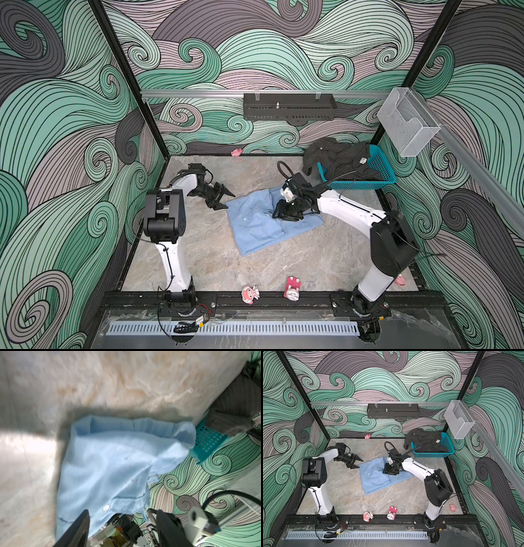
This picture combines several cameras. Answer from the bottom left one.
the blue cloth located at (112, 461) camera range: 11.9 cm
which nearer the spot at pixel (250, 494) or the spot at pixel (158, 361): The spot at pixel (158, 361)
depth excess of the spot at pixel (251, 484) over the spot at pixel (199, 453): 13.0 cm
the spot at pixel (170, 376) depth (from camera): 13.7 cm
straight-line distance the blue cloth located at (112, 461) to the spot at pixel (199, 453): 44.4 cm
